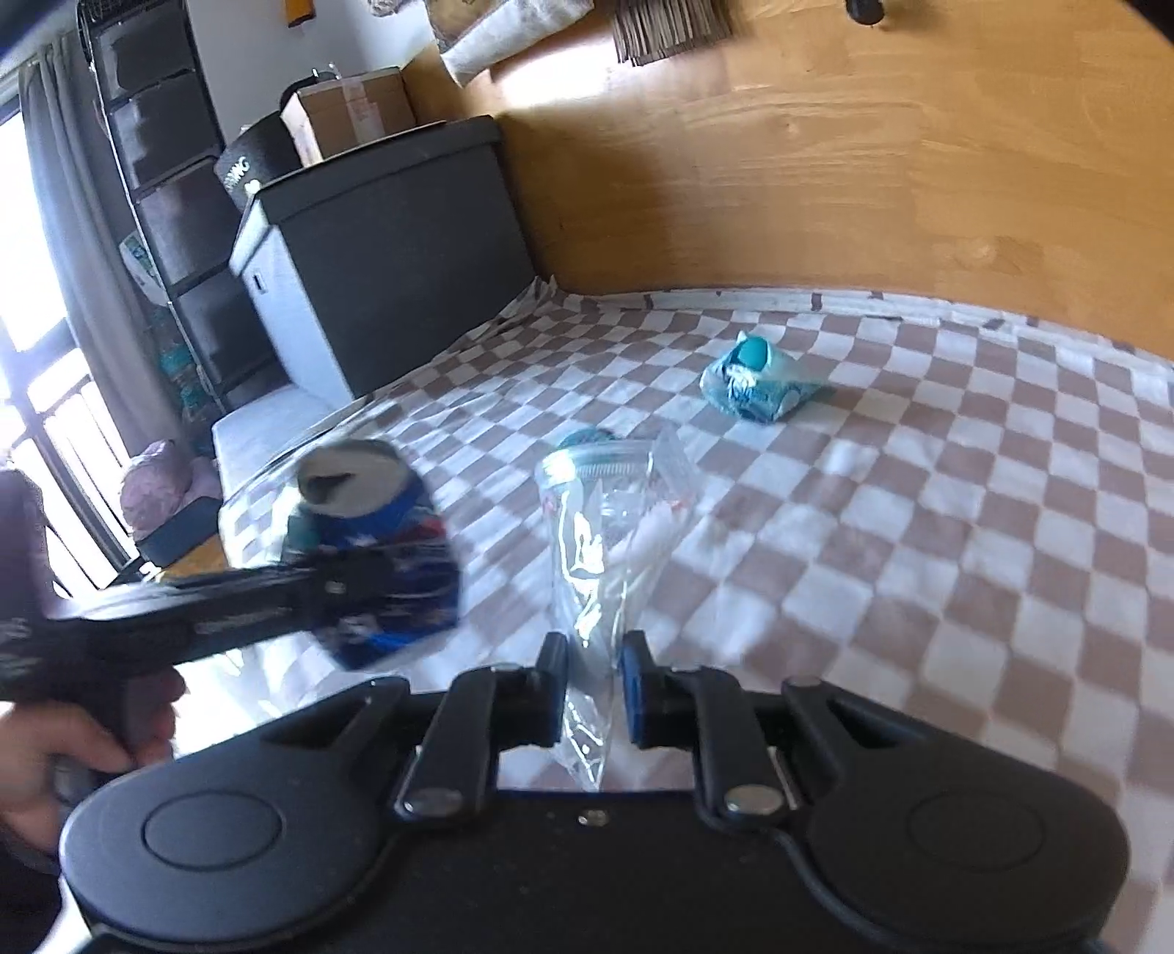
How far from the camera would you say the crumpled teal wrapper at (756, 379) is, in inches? Around 14.3in
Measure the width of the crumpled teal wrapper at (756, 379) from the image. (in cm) Around 6.9cm
